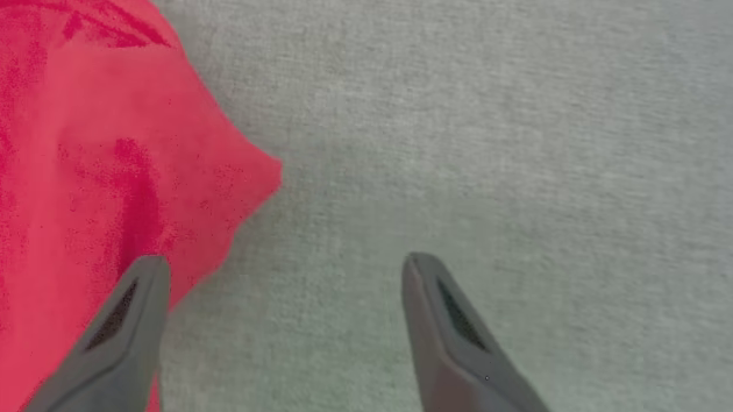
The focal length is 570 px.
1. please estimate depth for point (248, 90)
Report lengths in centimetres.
I'd estimate 20.1 cm.
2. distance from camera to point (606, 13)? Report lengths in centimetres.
23.9 cm, roughly.
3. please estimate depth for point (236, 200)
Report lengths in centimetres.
The camera is 18.1 cm from point (236, 200).
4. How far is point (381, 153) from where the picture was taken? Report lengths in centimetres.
The camera is 20.4 cm from point (381, 153).
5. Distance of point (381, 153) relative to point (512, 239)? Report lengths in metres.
approx 0.053 m
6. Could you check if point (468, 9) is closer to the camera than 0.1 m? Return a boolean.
false
